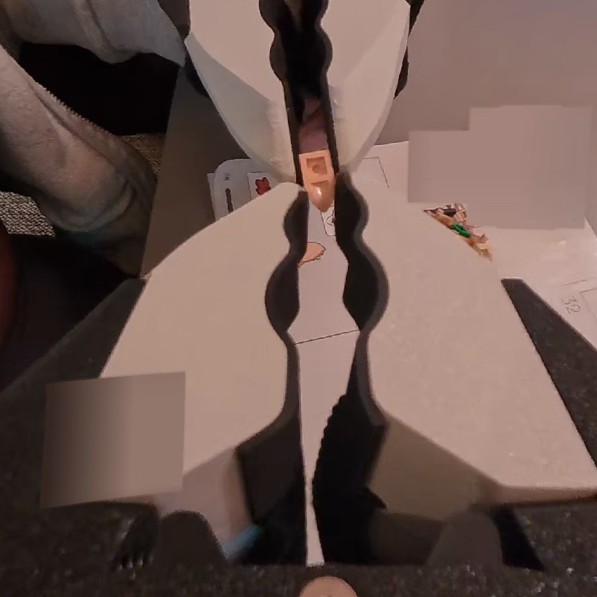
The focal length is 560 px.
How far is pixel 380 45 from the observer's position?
0.141m

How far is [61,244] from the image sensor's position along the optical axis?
0.363m

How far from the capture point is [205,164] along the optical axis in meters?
0.283

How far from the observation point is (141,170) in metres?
0.349

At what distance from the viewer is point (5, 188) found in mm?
331

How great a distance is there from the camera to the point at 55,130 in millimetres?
294

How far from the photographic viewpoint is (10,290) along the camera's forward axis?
0.999 ft

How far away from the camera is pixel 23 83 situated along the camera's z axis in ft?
0.885

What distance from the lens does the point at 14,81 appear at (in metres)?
0.265
